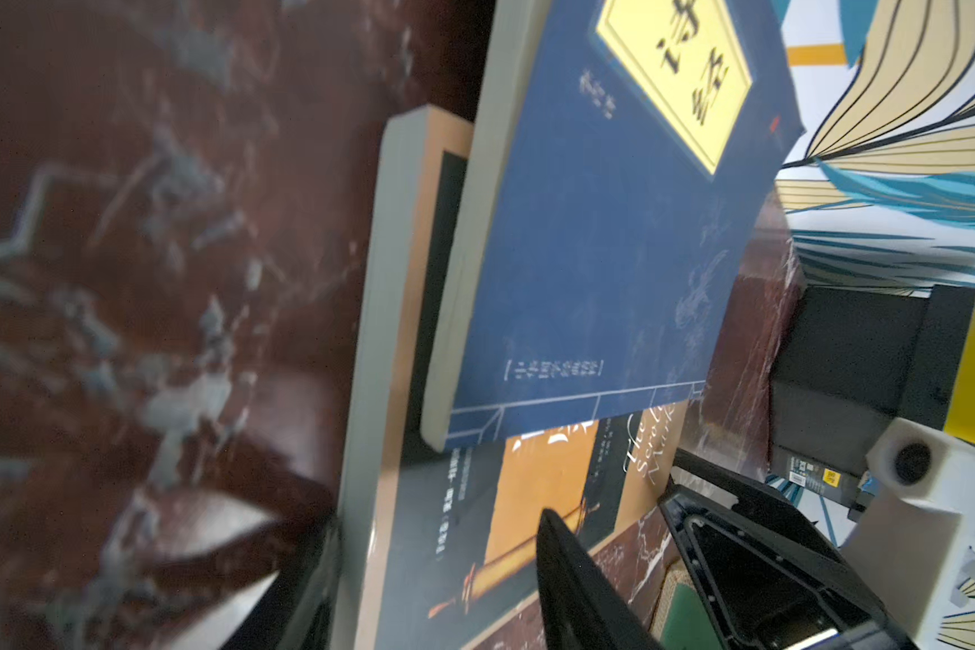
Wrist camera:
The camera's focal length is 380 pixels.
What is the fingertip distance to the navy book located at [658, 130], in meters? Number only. 0.117
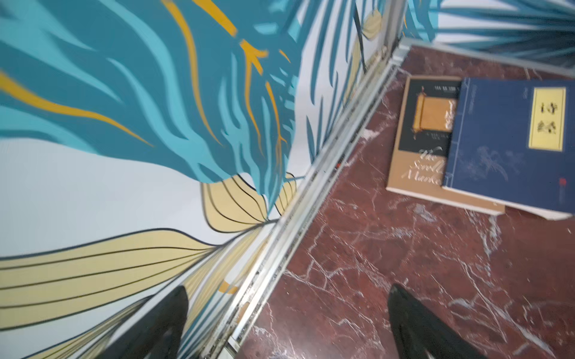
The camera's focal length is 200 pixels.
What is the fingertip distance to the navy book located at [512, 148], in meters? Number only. 0.376
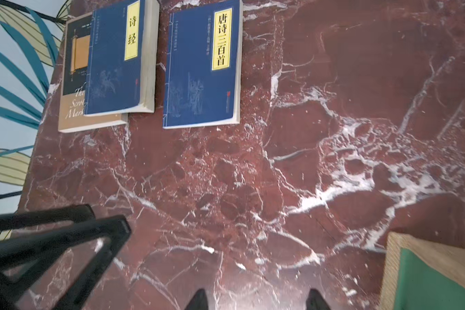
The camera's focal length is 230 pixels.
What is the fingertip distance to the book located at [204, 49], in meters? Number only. 0.363
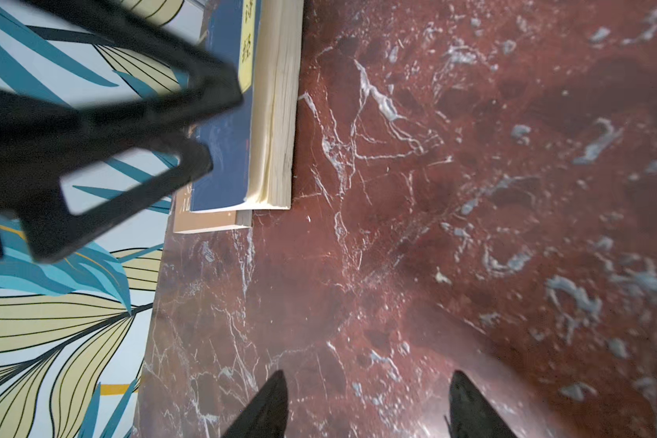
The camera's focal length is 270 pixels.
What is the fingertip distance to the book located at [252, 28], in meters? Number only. 0.227
